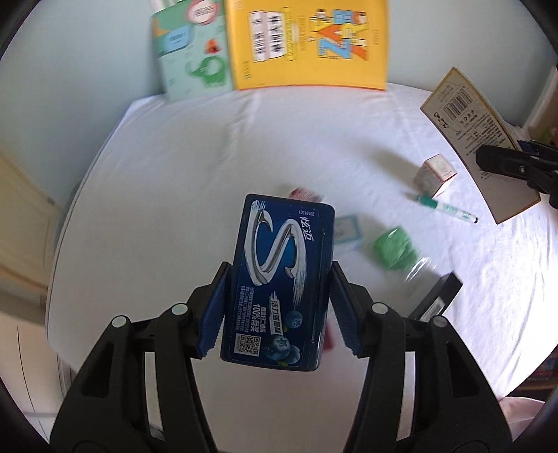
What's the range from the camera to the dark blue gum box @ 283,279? roughly 4.2 in
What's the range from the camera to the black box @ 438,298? roughly 6.7 in
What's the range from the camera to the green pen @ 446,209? roughly 9.5 in
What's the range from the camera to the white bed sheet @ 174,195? roughly 11.3 in
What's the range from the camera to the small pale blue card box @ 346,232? roughly 8.6 in
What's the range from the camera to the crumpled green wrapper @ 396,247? roughly 8.5 in
